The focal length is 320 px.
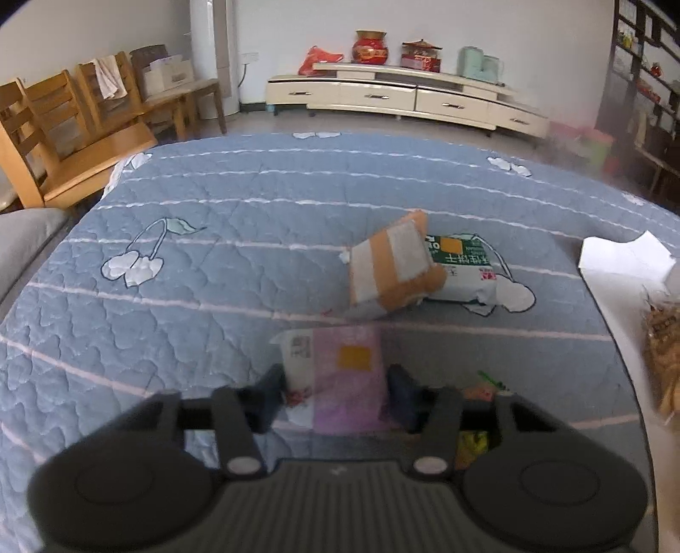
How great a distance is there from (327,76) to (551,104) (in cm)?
182.4

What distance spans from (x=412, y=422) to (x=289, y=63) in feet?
8.712

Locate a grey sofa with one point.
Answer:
[25, 238]

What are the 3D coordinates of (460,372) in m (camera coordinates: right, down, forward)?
(0.062, 0.035, 0.151)

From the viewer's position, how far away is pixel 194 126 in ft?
4.896

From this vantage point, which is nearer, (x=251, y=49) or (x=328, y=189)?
(x=328, y=189)

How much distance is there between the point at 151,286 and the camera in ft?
0.624

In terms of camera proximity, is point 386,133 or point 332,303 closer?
point 332,303

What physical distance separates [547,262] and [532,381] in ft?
0.395

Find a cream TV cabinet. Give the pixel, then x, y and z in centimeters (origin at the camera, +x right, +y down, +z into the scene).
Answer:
(403,95), at (46.5, -147.1, 189.0)

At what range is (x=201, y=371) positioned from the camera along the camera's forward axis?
0.489 feet

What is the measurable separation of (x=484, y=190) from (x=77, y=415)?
0.382 m

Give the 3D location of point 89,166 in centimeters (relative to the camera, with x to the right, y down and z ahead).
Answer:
(-62.1, -34.0, 55.8)

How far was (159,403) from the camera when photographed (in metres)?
0.079

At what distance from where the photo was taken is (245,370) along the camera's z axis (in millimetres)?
150

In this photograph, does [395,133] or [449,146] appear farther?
[395,133]

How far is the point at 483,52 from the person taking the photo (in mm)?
1642

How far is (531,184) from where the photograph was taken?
316mm

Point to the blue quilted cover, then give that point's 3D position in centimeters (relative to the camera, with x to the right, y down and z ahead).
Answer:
(213, 276), at (-8.1, -1.7, 19.7)

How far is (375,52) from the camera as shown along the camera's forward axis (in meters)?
1.735
